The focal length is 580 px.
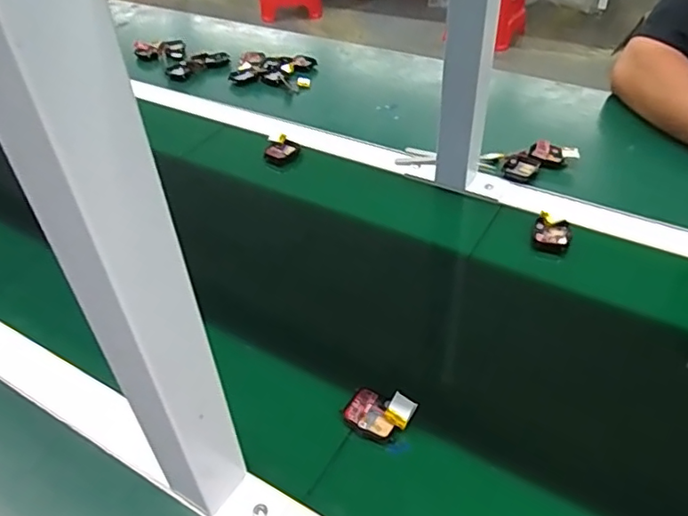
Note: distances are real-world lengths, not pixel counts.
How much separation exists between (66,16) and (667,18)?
81.4 centimetres

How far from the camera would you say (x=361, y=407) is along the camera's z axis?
1.489 ft

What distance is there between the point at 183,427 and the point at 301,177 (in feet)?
1.49

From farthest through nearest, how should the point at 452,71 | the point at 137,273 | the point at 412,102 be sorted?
the point at 412,102 → the point at 452,71 → the point at 137,273

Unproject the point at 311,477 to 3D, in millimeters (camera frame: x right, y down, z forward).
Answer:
(-24, 160, 421)

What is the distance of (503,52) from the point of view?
2718mm

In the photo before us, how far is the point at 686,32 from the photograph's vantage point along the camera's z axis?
771mm

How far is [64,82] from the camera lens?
0.663 feet

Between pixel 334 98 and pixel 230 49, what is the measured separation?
0.25 meters

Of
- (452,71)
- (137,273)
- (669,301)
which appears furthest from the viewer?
(669,301)

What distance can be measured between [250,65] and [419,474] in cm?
73.1

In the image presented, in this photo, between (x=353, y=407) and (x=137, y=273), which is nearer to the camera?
(x=137, y=273)

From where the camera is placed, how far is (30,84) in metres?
0.19

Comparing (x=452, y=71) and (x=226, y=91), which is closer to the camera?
(x=452, y=71)

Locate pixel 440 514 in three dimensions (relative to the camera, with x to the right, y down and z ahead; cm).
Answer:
(6.8, 18.0, 40.5)

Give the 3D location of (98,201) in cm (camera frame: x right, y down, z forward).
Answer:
(-9.9, -2.3, 23.2)

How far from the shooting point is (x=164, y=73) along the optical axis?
3.144ft

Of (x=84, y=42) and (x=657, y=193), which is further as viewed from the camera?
(x=657, y=193)

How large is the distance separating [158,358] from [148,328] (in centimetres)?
2.1

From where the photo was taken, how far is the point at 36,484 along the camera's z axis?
420 millimetres

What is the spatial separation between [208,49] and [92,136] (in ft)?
2.78

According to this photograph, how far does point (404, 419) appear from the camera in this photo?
0.43 metres

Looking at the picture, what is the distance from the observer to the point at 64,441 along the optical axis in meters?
0.44
